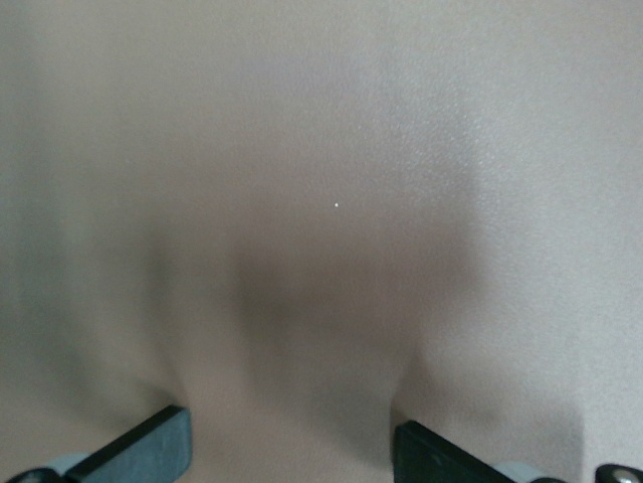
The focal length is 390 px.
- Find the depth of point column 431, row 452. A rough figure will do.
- ~11cm
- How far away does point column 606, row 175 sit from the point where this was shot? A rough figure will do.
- ~13cm
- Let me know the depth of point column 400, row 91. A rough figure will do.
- ~13cm
